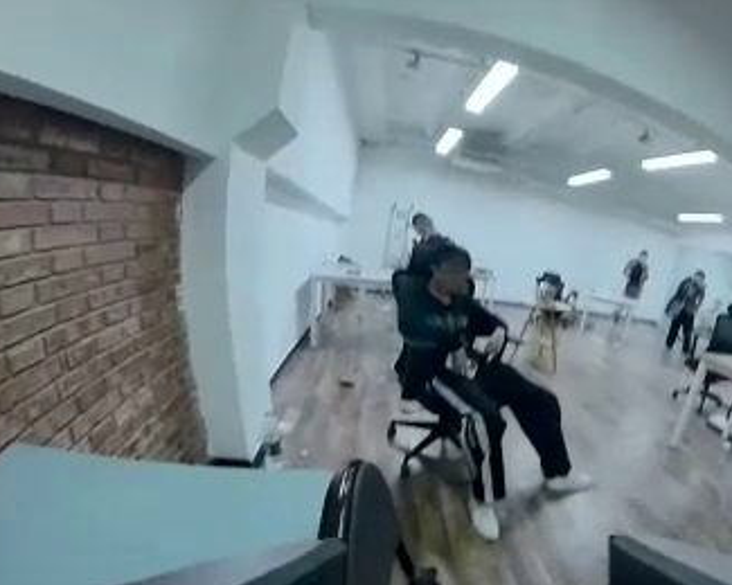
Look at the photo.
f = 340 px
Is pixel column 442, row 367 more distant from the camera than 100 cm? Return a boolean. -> True
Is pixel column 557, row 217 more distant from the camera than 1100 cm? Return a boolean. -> False
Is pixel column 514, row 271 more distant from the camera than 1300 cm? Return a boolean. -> False
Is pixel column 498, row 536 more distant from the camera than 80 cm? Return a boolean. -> True
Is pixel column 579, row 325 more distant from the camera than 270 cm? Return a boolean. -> True
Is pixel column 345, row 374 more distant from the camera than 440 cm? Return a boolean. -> False
